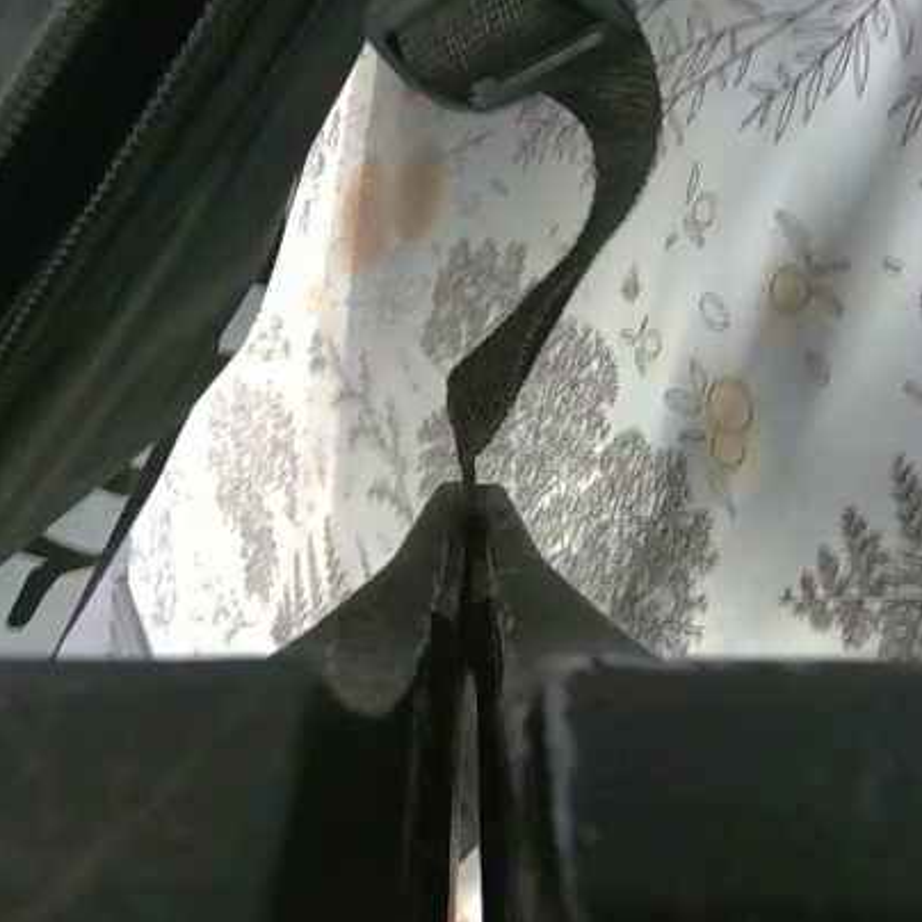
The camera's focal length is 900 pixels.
Gripper pointing at the floral cloth at 861,400 with under 3 cm of offset from its axis?
=> No
